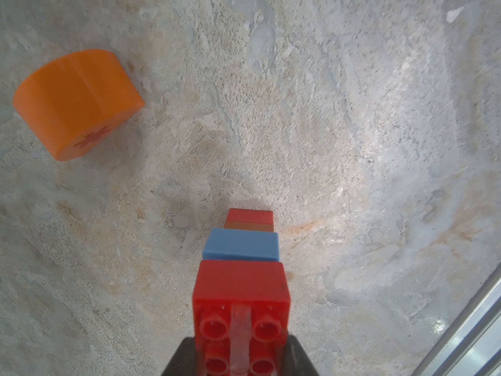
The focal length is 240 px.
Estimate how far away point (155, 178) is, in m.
0.16
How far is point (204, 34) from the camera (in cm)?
12.7
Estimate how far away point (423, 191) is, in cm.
15.0
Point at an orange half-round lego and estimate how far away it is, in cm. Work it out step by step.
Location: (79, 96)
Edges: (34, 132), (120, 64)
Apparent size = √((120 − 34)² + (132 − 64)²) = 110 px
True size ≈ 5.5 cm
Depth = focal length × true size ÷ apparent size = 240 × 5.5 ÷ 110 = 12.0 cm
